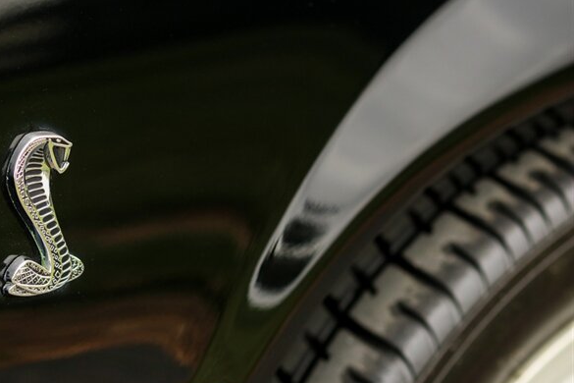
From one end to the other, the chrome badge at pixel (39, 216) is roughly 10.6 centimeters.
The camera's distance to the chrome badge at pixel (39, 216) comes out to 103.4 centimeters.
